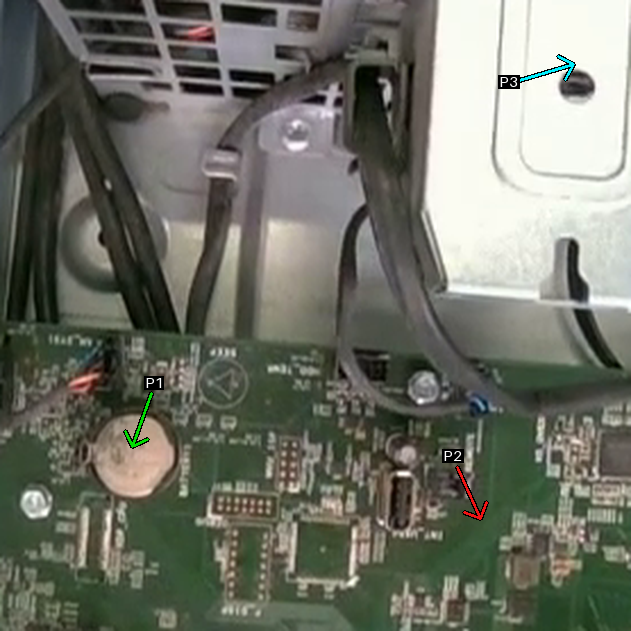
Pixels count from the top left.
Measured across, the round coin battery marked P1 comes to 0.020 metres.
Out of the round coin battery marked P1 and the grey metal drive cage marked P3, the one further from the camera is the round coin battery.
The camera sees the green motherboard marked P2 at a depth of 0.227 metres.
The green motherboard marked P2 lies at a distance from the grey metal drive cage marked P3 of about 0.121 metres.
